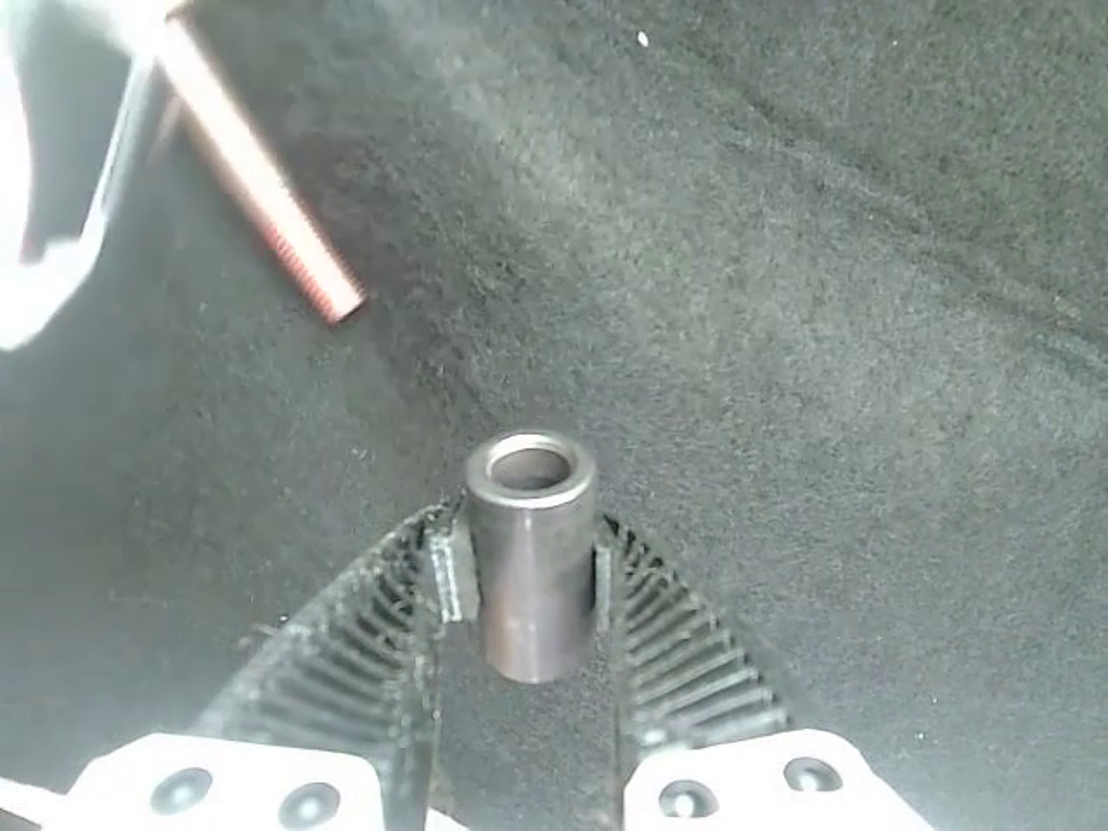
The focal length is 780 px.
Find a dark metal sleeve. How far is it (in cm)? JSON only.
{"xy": [530, 537], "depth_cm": 11.4}
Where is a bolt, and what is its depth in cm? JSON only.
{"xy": [260, 182], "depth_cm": 17.8}
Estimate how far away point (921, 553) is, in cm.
21.0
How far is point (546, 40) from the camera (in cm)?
17.4
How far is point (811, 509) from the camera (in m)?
0.206
